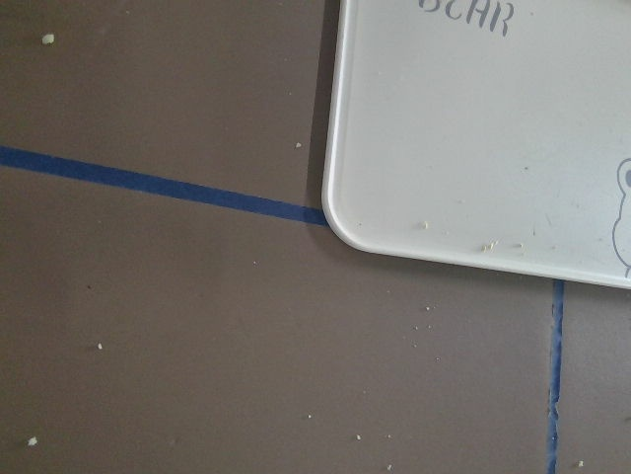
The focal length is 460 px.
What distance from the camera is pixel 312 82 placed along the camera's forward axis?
29.4cm

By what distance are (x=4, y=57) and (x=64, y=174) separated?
6.8 cm

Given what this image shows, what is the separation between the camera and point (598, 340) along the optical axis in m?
0.351

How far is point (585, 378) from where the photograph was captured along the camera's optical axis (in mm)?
343

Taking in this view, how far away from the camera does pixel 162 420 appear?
0.803ft

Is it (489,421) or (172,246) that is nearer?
(172,246)

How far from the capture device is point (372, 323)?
0.290 m

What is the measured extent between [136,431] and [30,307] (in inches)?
3.28

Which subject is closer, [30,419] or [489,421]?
[30,419]

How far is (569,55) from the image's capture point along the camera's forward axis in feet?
1.214

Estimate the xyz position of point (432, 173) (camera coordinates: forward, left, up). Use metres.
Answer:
(0.315, -0.080, 0.046)

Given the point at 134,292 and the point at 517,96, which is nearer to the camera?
the point at 134,292

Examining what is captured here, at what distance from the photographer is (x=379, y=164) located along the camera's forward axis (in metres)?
0.302

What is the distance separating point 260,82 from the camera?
28.3 centimetres

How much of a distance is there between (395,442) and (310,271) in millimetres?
121

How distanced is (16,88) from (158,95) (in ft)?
0.232

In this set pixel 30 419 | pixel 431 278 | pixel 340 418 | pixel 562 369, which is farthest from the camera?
pixel 562 369

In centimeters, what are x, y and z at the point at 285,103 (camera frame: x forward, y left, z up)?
(28.7, 1.9, 8.5)

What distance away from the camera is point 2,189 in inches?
9.12

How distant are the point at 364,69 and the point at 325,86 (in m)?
0.031

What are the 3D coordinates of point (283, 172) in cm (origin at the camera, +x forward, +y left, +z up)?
(28.1, 2.0, 4.1)

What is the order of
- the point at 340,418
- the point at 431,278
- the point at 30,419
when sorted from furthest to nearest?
the point at 431,278
the point at 340,418
the point at 30,419

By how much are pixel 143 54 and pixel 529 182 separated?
278 millimetres
